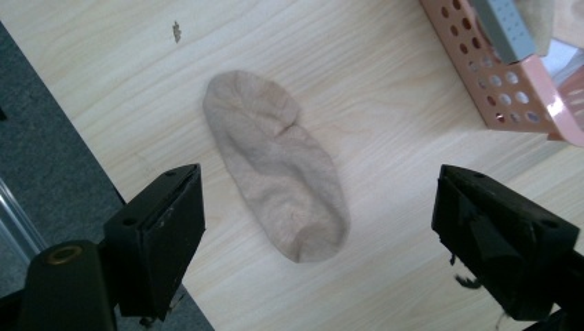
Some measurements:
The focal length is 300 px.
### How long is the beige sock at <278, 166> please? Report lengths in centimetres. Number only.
17.2

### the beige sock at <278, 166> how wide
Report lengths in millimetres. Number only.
75

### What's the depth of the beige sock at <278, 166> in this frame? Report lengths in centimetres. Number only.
24.8

